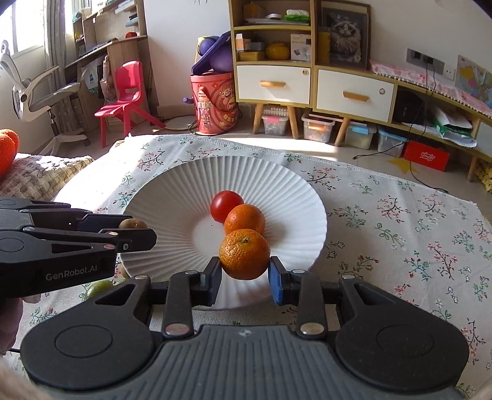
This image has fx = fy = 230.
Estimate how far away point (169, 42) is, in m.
1.201
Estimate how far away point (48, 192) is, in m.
0.333
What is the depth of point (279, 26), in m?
0.784
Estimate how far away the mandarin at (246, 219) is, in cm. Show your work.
Physical size ≈ 3.8 cm
Edge pixels: (225, 219), (265, 219)
Size in pixels = 265 − 225 = 40 px
Depth = focal length × physical size / size in pixels = 230 × 3.8 / 40 = 21.9 cm
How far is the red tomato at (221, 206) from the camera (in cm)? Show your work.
Physical size ≈ 3.7 cm
Edge pixels: (211, 216), (236, 192)
Size in pixels = √((236 − 211)² + (216 − 192)²) = 35 px
Depth = focal length × physical size / size in pixels = 230 × 3.7 / 35 = 24.3 cm
